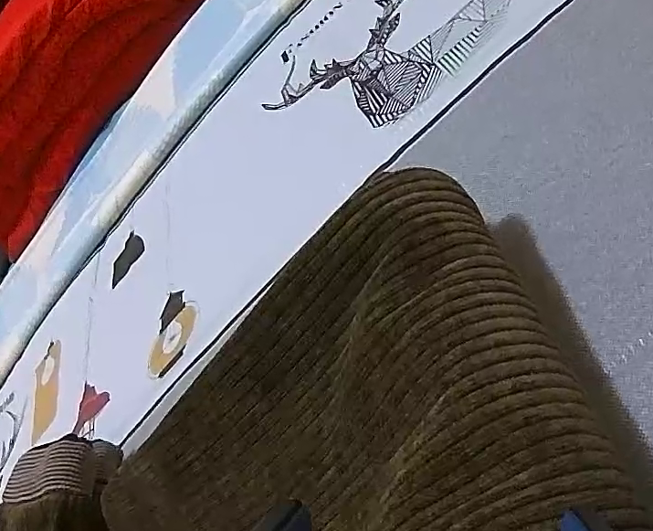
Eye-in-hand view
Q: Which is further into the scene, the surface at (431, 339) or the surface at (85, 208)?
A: surface at (85, 208)
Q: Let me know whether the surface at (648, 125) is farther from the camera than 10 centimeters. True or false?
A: true
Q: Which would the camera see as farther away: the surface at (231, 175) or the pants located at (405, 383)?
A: surface at (231, 175)
